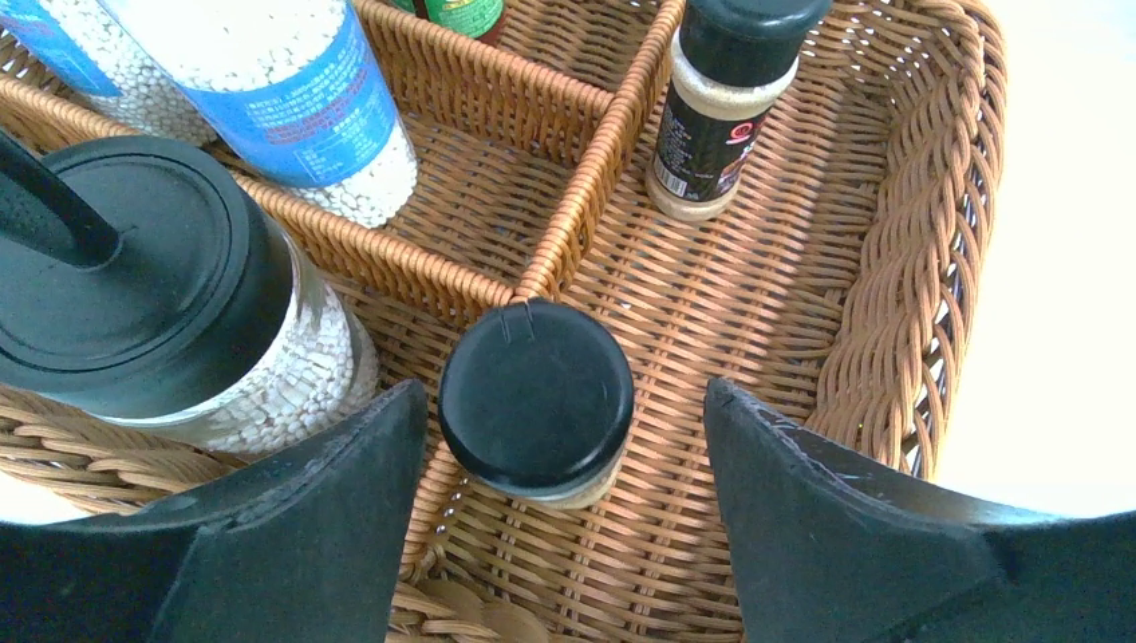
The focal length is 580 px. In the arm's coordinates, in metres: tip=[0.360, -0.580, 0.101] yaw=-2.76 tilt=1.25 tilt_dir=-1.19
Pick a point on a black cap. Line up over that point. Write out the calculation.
Black cap: at (537, 391)
Going straight down, the gripper lands at: (564, 392)
Error right in the picture ≈ -0.006 m
Error up in the picture ≈ -0.009 m
Picture right, in the arm's axes = (cos(yaw), sin(yaw)) = (cos(-2.76), sin(-2.76)) = (-0.928, -0.372)
Picture up, in the arm's axes = (-sin(yaw), cos(yaw)) = (0.372, -0.928)
Move = error right × picture right + error up × picture up = -0.006 × (-0.928, -0.372) + (-0.009) × (0.372, -0.928) = (0.002, 0.011) m
Goal = tip + move = (0.360, -0.580) + (0.002, 0.011) = (0.362, -0.569) m
Distance to move = √(0.002² + 0.011²) = 0.011 m
Lined up before the move (within 0.02 m)? 0.011 < 0.02, so yes
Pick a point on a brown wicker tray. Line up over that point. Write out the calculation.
Brown wicker tray: at (803, 298)
Going straight down, the gripper lands at: (564, 392)
Error right in the picture ≈ 0.097 m
Error up in the picture ≈ 0.057 m
Picture right, in the arm's axes = (cos(yaw), sin(yaw)) = (cos(-2.76), sin(-2.76)) = (-0.928, -0.372)
Picture up, in the arm's axes = (-sin(yaw), cos(yaw)) = (0.372, -0.928)
Move = error right × picture right + error up × picture up = 0.097 × (-0.928, -0.372) + 0.057 × (0.372, -0.928) = (-0.069, -0.089) m
Goal = tip + move = (0.360, -0.580) + (-0.069, -0.089) = (0.291, -0.669) m
Distance to move = √((-0.069)² + (-0.089)²) = 0.113 m
Lined up before the move (within 0.02 m)? 0.113 ≥ 0.02, so no
